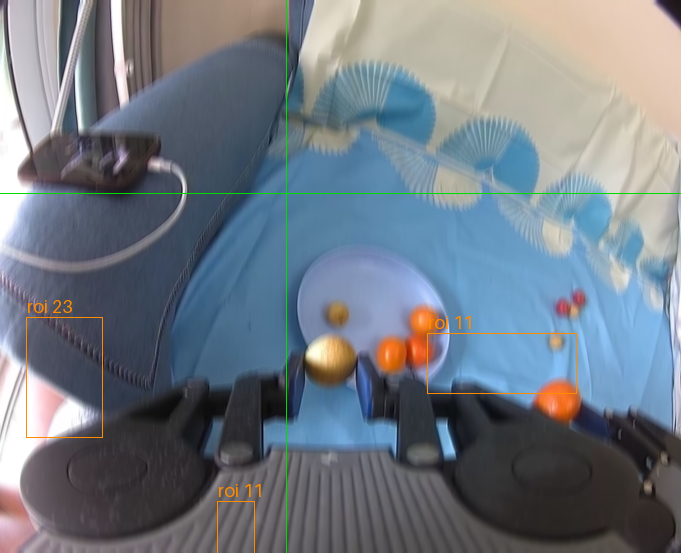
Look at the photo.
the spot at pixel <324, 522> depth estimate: 4.2 cm
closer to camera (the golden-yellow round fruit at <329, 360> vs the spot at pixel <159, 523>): the spot at pixel <159, 523>
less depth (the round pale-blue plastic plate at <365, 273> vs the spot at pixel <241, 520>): the spot at pixel <241, 520>
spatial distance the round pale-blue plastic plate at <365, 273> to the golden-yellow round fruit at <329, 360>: 28.8 cm
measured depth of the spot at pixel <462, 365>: 37.8 cm
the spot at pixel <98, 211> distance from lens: 20.0 cm
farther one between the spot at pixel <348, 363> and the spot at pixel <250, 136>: the spot at pixel <250, 136>
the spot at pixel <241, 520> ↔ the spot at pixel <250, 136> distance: 46.4 cm
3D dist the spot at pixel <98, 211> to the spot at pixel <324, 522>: 26.6 cm
